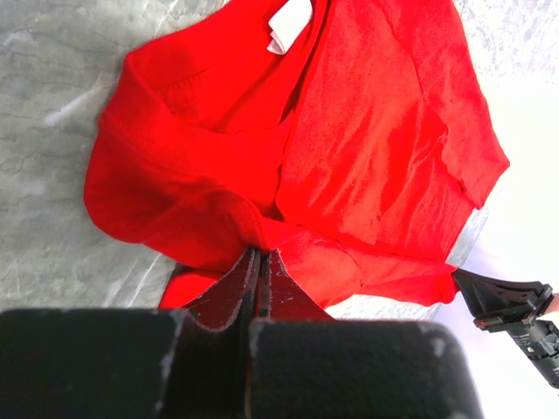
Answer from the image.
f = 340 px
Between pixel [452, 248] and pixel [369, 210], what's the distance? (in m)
0.380

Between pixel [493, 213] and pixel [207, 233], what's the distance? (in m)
0.736

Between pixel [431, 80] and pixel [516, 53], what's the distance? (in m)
0.239

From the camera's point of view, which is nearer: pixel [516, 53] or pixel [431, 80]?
pixel [431, 80]

